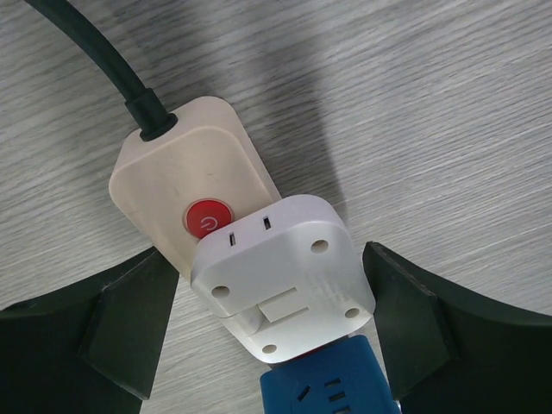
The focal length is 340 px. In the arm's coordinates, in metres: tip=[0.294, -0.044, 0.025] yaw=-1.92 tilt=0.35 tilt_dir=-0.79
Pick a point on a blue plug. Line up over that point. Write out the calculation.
Blue plug: pixel (333, 388)
Spot straight below the gripper: (271, 247)
Error right in the picture ≈ 0.023 m
Error up in the picture ≈ -0.055 m
Picture right, in the arm's axes = (cos(yaw), sin(yaw)) = (cos(-1.92), sin(-1.92)) = (-0.342, -0.940)
Picture up, in the arm's axes = (-sin(yaw), cos(yaw)) = (0.940, -0.342)
Move = error right * picture right + error up * picture up = 0.023 * (-0.342, -0.940) + (-0.055) * (0.940, -0.342) = (-0.060, -0.003) m
Target = tip + move = (0.294, -0.044) + (-0.060, -0.003) = (0.234, -0.047) m
Length of the move = sqrt((-0.060)^2 + (-0.003)^2) = 0.060 m
Lined up before the move (within 0.02 m)? 0.060 >= 0.02, so no
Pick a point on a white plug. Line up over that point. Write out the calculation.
White plug: pixel (279, 277)
Spot straight below the gripper: (271, 247)
Error right in the picture ≈ -0.002 m
Error up in the picture ≈ 0.017 m (measured in the arm's xy plane; from this camera angle, the point appears below the landing spot)
Picture right, in the arm's axes = (cos(yaw), sin(yaw)) = (cos(-1.92), sin(-1.92)) = (-0.342, -0.940)
Picture up, in the arm's axes = (-sin(yaw), cos(yaw)) = (0.940, -0.342)
Move = error right * picture right + error up * picture up = -0.002 * (-0.342, -0.940) + 0.017 * (0.940, -0.342) = (0.017, -0.004) m
Target = tip + move = (0.294, -0.044) + (0.017, -0.004) = (0.311, -0.048) m
Length of the move = sqrt(0.017^2 + (-0.004)^2) = 0.017 m
Lined up before the move (within 0.02 m)? 0.017 < 0.02, so yes
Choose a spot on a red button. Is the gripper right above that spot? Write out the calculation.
Red button: pixel (207, 221)
Spot straight below the gripper: (271, 247)
Error right in the picture ≈ -0.025 m
Error up in the picture ≈ 0.029 m
Picture right, in the arm's axes = (cos(yaw), sin(yaw)) = (cos(-1.92), sin(-1.92)) = (-0.342, -0.940)
Picture up, in the arm's axes = (-sin(yaw), cos(yaw)) = (0.940, -0.342)
Move = error right * picture right + error up * picture up = -0.025 * (-0.342, -0.940) + 0.029 * (0.940, -0.342) = (0.036, 0.014) m
Target = tip + move = (0.294, -0.044) + (0.036, 0.014) = (0.330, -0.030) m
Length of the move = sqrt(0.036^2 + 0.014^2) = 0.039 m
Lined up (within 0.02 m)? 0.039 >= 0.02, so no
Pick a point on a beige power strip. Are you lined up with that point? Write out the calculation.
Beige power strip: pixel (177, 172)
Spot straight below the gripper: (271, 247)
Error right in the picture ≈ -0.032 m
Error up in the picture ≈ 0.048 m
Picture right, in the arm's axes = (cos(yaw), sin(yaw)) = (cos(-1.92), sin(-1.92)) = (-0.342, -0.940)
Picture up, in the arm's axes = (-sin(yaw), cos(yaw)) = (0.940, -0.342)
Move = error right * picture right + error up * picture up = -0.032 * (-0.342, -0.940) + 0.048 * (0.940, -0.342) = (0.056, 0.014) m
Target = tip + move = (0.294, -0.044) + (0.056, 0.014) = (0.350, -0.030) m
Length of the move = sqrt(0.056^2 + 0.014^2) = 0.058 m
Lined up (within 0.02 m)? 0.058 >= 0.02, so no
